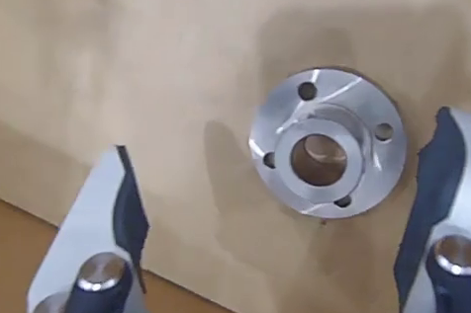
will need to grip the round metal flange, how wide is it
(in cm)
5.5cm
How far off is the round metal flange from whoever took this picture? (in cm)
17.1cm
